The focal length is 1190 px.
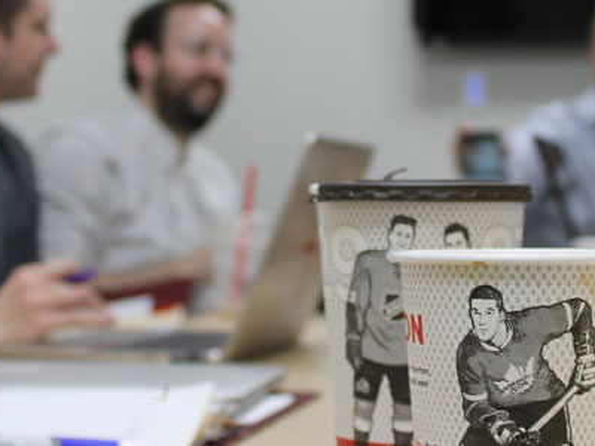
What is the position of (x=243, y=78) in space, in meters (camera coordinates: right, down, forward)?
(-0.17, -0.44, 3.63)

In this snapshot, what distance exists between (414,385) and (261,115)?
126 inches

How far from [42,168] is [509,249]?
225 centimetres

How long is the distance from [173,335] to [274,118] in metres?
2.46

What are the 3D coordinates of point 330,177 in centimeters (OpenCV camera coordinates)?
(2, -3, 85)

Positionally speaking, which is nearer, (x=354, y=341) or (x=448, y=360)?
(x=448, y=360)

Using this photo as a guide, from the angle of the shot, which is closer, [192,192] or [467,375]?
[467,375]

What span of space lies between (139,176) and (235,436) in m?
2.09

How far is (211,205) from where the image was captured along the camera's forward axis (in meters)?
2.88

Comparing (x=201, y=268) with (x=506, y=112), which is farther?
(x=506, y=112)

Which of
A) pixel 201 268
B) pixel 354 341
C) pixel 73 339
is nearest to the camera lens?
pixel 354 341

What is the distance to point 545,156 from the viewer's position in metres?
1.59

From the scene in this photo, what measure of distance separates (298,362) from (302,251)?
0.12 m

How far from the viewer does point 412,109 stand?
3.52 metres

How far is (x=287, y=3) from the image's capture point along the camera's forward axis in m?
3.60

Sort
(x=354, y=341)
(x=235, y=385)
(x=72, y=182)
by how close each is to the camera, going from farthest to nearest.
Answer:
(x=72, y=182)
(x=235, y=385)
(x=354, y=341)

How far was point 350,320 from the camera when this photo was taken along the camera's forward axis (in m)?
0.53

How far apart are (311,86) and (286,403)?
285 cm

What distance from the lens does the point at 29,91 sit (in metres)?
2.00

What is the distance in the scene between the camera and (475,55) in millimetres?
3465

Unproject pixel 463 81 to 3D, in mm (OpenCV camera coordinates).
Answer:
(479, -411, 3477)

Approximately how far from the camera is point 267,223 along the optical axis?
1.63 metres

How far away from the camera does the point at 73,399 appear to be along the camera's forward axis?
2.26 ft
